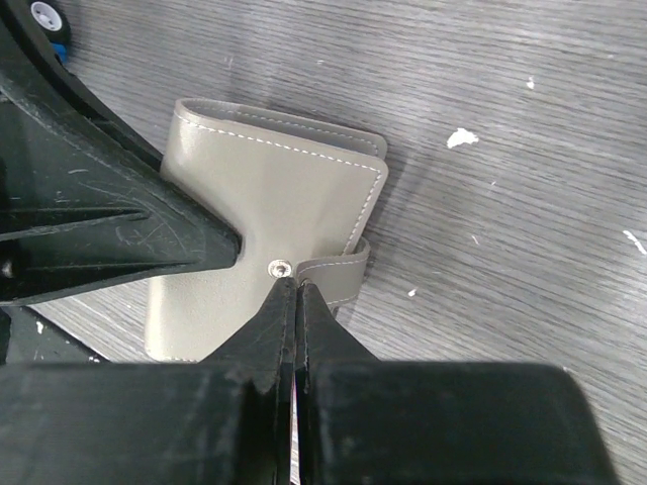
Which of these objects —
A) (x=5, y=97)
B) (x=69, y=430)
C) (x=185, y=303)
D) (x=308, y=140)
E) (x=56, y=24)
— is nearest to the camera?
(x=69, y=430)

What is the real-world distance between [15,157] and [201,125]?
5.3cm

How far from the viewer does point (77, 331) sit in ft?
0.928

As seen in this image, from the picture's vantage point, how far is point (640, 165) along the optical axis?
0.140 metres

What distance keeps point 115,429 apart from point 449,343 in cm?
16.4

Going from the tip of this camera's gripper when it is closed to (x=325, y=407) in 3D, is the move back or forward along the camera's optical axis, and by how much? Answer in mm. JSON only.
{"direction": "back", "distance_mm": 115}

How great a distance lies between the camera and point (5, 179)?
122 mm

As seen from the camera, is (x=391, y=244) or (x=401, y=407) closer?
(x=401, y=407)

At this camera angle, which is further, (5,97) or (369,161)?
(369,161)

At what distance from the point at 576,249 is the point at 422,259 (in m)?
0.053

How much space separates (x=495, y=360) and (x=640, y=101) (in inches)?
3.96

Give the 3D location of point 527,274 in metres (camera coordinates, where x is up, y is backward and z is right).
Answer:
(-0.012, -0.160, 0.073)

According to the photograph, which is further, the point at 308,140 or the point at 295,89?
the point at 295,89

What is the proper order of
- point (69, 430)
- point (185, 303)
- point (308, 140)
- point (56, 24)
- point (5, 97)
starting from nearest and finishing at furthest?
point (69, 430)
point (5, 97)
point (308, 140)
point (185, 303)
point (56, 24)

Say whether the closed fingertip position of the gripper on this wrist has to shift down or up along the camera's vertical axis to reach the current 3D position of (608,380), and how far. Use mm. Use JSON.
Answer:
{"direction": "down", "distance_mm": 31}

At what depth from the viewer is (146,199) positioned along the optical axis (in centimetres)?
13.8

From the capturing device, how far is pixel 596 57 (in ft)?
0.453

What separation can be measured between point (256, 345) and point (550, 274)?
0.116m

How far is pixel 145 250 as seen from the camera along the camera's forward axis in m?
0.147

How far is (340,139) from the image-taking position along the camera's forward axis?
0.538 ft

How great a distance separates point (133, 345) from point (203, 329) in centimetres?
12.1

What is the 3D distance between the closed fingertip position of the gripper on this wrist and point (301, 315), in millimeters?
39

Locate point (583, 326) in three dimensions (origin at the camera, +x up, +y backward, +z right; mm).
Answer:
(-30, -156, 92)

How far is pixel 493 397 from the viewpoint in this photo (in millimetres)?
34

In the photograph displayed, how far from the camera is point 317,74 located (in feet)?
0.578

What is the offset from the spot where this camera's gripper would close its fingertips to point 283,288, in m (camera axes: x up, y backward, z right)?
(0.003, 0.013, -0.003)

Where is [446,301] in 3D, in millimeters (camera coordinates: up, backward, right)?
(-23, -175, 49)
